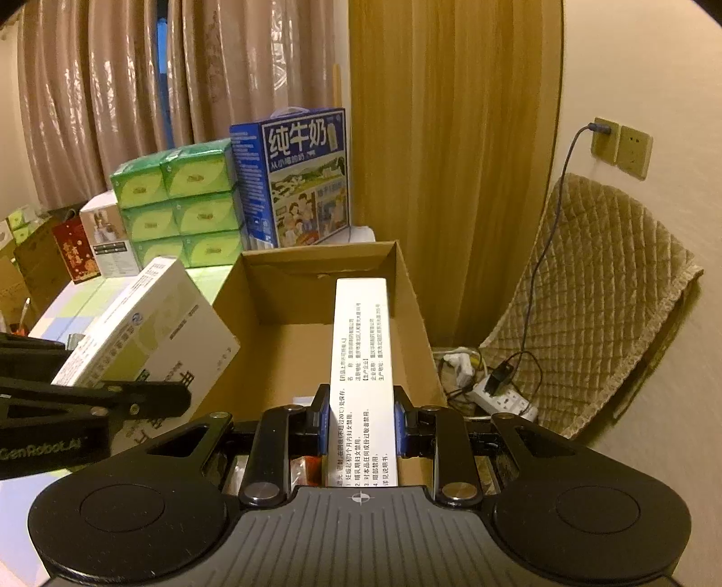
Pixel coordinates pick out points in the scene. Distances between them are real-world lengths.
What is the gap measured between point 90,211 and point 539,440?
2.712 ft

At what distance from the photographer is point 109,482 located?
1.81 inches

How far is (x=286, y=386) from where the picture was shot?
417 mm

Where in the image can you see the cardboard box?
[289,348]

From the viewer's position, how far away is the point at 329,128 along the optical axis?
60.1 centimetres

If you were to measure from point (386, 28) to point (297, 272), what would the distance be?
21.08 inches

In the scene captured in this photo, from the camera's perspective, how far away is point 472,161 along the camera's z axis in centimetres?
69.6

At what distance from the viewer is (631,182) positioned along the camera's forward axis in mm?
455

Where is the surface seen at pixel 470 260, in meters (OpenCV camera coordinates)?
(0.296, -0.142, 0.863)

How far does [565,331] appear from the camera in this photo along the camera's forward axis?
2.054 ft

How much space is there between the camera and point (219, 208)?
1.892 ft

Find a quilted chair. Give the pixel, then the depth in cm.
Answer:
(600, 289), 51.9 cm

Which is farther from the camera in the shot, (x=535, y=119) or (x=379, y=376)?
(x=535, y=119)

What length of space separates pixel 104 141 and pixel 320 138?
140.6cm

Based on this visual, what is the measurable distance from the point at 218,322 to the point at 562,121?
0.855 meters

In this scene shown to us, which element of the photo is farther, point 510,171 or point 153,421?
point 510,171

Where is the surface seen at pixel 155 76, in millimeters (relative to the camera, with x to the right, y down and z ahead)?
(-908, -1054, 1027)

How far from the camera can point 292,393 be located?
410 millimetres

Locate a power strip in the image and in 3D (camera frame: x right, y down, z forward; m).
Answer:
(501,398), at (0.310, 0.184, 0.682)

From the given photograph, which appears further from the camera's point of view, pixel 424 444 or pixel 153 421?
pixel 153 421
